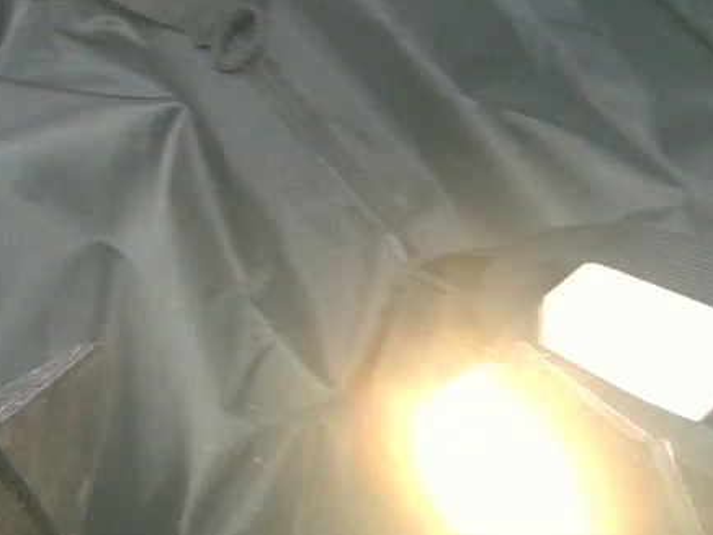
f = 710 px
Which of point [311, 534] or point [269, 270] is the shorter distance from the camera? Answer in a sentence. Between point [311, 534] and point [269, 270], the lens is nearest to point [311, 534].
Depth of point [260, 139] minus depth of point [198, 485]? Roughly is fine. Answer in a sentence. The depth of point [260, 139] minus the depth of point [198, 485] comes out to 7 cm.
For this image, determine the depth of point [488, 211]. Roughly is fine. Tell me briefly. Point [488, 211] has a depth from the camera of 33 cm.
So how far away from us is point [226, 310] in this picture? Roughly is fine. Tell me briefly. Point [226, 310] lies at roughly 30 cm from the camera.
